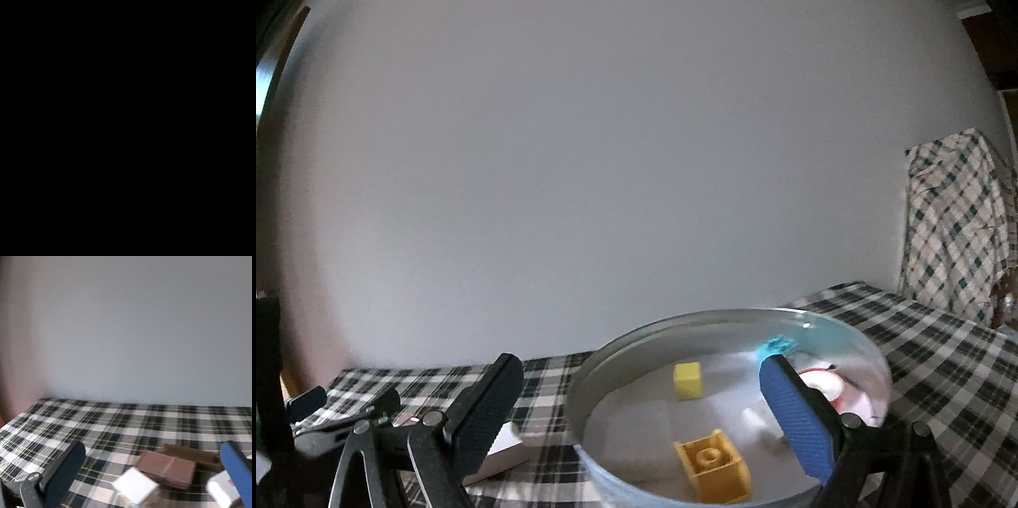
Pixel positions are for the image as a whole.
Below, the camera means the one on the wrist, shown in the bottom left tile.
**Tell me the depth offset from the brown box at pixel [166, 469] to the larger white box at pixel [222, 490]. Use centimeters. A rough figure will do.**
About -5 cm.

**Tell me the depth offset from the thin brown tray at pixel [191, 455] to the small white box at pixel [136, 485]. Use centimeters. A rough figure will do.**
About -5 cm.

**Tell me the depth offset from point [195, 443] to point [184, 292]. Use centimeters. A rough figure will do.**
About 5 cm.

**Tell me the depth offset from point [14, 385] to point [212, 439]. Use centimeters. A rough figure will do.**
About -31 cm.

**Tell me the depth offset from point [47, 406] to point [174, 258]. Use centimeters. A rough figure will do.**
About -17 cm.

